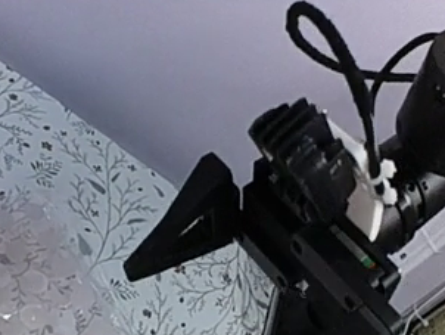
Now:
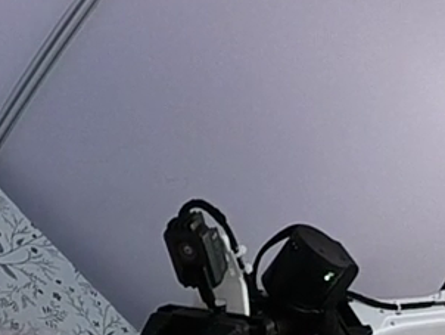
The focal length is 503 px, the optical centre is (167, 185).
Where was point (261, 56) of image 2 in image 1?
out of view
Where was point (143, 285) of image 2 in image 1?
[146, 112]
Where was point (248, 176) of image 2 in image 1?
out of view
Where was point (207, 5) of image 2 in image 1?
out of view
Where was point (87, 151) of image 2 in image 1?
out of view
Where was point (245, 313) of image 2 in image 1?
moved
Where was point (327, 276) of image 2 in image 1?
moved
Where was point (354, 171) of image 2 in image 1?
out of view
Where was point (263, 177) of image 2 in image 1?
out of view
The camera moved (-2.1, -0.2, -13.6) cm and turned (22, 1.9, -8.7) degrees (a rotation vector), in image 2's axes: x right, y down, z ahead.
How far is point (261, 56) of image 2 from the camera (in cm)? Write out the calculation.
Match in image 1: out of view, so can't triangulate
Estimated depth: about 81.7 cm
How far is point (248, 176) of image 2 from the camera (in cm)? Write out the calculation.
Match in image 1: out of view, so can't triangulate
Estimated depth: about 84.2 cm
